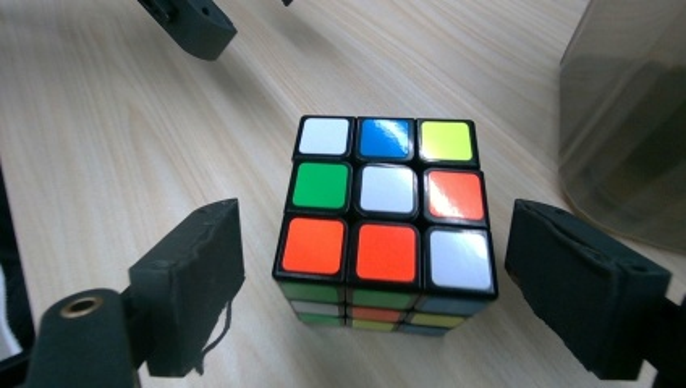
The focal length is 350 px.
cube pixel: <385, 219>
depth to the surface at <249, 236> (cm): 15
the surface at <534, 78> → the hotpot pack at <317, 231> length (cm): Not in view
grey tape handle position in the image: No grey tape handle in this image
